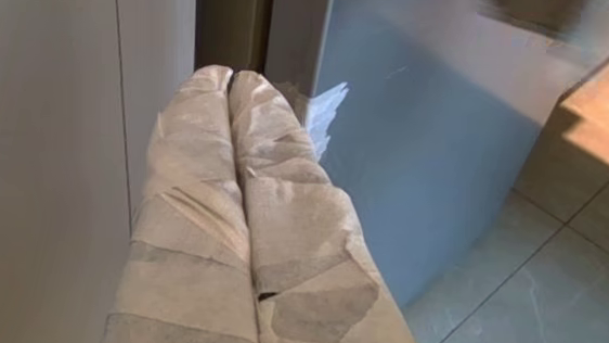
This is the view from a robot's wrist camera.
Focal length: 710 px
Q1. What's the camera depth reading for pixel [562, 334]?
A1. approximately 49.6 inches

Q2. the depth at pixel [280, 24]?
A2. approximately 19.9 inches

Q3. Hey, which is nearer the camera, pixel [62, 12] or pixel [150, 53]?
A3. pixel [62, 12]

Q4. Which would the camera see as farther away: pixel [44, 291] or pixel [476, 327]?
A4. pixel [476, 327]

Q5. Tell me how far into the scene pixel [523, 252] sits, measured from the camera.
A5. approximately 53.3 inches

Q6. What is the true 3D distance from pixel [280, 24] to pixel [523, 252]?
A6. approximately 37.9 inches

